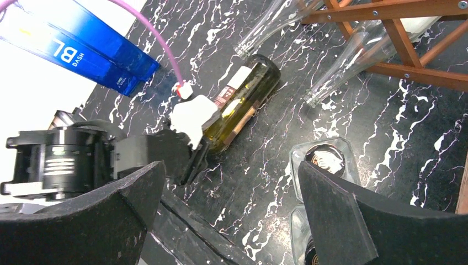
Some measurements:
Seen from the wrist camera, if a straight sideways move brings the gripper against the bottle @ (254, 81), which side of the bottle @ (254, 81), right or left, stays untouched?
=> right
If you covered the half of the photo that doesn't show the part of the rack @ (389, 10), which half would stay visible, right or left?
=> right
